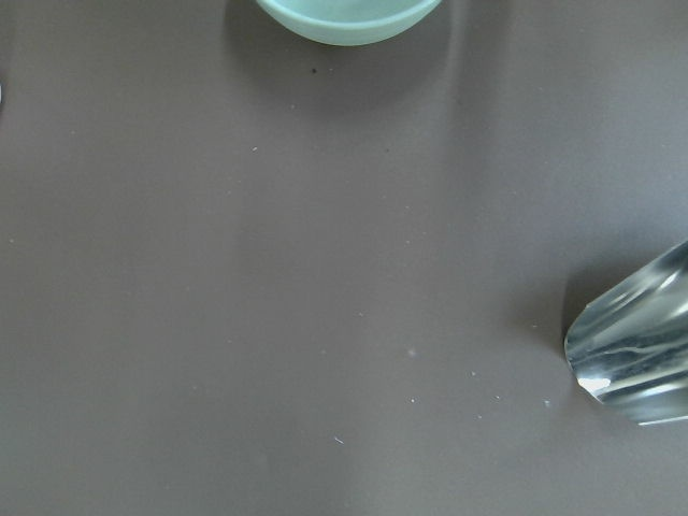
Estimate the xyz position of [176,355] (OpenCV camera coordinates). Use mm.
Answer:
(-97, 57, 286)

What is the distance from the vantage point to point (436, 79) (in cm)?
29.7

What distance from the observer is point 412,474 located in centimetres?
27.9

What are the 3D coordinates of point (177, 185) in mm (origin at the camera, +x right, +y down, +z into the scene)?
(-99, -42, 294)

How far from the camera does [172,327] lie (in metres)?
0.287

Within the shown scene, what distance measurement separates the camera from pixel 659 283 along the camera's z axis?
10.40 inches

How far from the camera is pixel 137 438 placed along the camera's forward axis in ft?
0.928

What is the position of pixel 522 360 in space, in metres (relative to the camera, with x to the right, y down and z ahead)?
(0.101, 0.059, 0.283)

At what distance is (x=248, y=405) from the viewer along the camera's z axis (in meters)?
0.283

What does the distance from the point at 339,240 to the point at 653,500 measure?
22.9 cm

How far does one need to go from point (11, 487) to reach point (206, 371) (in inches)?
5.09

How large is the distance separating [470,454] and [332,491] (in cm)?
8.0

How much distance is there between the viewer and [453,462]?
0.279 metres

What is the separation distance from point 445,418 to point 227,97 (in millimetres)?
227

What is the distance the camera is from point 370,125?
29.5 cm

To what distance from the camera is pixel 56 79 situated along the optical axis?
11.81 inches

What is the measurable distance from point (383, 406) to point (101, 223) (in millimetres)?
196

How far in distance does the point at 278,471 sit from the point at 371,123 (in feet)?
0.682
